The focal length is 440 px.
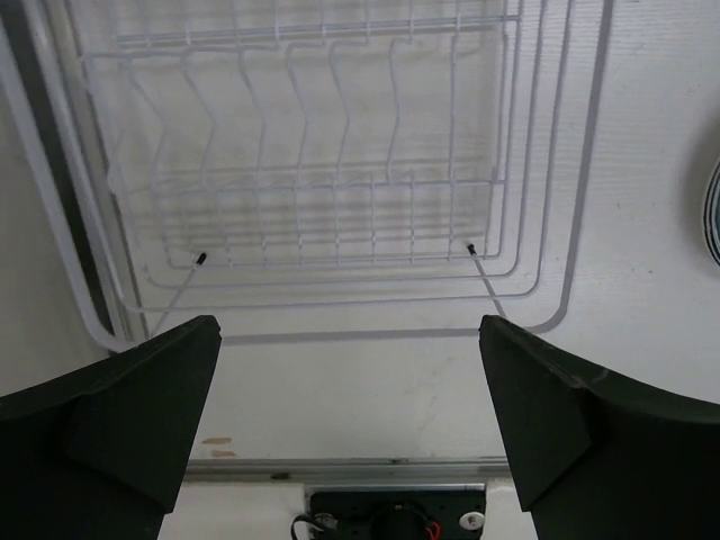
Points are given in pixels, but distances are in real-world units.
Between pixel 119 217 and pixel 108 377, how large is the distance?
0.325m

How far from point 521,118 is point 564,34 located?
6.2 cm

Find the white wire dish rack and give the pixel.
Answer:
[326,169]

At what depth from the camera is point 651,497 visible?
63mm

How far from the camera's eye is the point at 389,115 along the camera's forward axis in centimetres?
33.7

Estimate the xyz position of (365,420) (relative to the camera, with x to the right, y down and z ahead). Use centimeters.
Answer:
(0.2, 14.9, 45.5)

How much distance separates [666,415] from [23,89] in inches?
16.79

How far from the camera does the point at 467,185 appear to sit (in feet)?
1.166

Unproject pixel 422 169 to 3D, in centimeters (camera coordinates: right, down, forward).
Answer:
(4.7, -8.6, 35.3)

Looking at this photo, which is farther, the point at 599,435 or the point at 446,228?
the point at 446,228

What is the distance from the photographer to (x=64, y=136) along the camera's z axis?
0.348 metres

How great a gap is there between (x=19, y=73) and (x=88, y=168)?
0.076 meters

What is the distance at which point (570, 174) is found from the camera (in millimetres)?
354

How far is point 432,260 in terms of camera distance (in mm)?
383

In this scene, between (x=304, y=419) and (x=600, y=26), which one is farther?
(x=304, y=419)

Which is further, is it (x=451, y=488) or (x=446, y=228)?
(x=451, y=488)

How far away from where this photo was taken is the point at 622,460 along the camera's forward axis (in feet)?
0.222

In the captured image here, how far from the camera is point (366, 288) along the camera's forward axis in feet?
1.296
